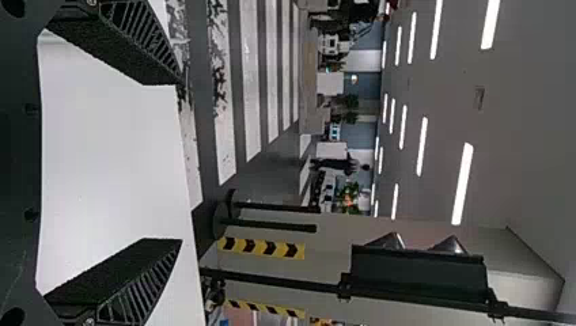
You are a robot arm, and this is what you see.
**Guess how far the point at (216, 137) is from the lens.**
2.55 m.

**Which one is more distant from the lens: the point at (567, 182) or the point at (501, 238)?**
The point at (501, 238).

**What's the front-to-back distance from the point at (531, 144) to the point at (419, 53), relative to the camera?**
4.41 m.

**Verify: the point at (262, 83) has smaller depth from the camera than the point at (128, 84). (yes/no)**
No.

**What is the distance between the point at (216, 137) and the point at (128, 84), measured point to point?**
2.09 m.

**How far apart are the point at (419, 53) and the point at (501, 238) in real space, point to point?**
5.55 m.

